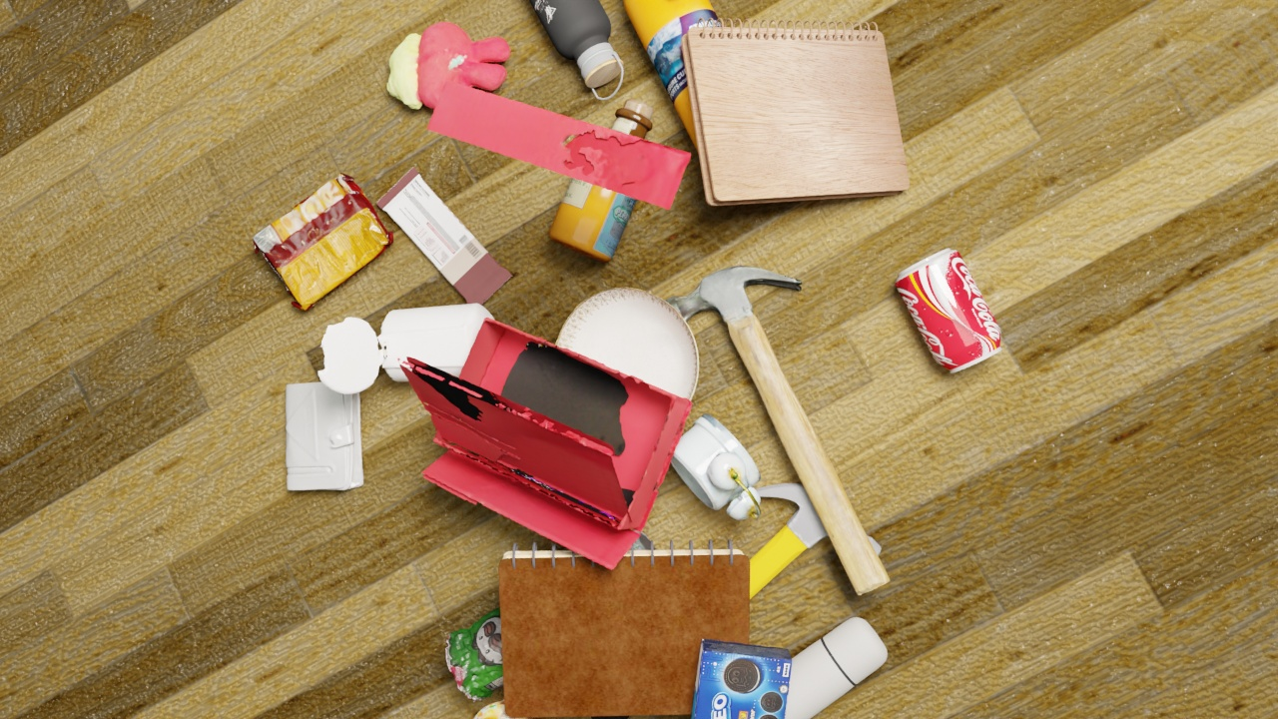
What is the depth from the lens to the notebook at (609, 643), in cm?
84.0
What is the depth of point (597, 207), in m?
0.866
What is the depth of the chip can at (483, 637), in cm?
89.1
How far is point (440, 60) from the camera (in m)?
0.916
